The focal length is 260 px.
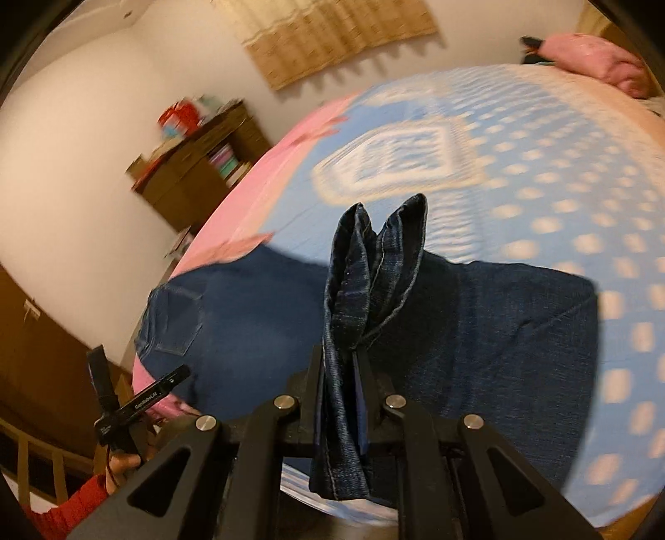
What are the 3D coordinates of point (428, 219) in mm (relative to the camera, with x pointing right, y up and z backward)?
(112, 81, -285)

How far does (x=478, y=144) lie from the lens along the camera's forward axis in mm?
337

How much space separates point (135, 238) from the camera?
1555 mm

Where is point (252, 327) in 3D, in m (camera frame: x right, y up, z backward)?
(-0.097, -0.049, -0.284)

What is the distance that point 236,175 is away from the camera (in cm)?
194.1

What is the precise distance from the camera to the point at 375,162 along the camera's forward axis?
0.434 metres

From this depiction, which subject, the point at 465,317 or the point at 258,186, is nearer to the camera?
the point at 465,317

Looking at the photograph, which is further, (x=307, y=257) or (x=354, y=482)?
(x=307, y=257)

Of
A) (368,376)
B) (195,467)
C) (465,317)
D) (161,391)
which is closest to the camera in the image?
(195,467)

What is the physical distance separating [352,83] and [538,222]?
2.150 metres

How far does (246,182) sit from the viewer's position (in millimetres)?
632

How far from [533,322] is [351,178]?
37.6cm

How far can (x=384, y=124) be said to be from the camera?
0.535 metres

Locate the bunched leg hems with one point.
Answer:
(366,266)

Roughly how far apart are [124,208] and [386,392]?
7.481 ft

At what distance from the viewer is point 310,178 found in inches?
19.39

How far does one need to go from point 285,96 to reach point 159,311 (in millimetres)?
2258

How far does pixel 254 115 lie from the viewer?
6.541 ft
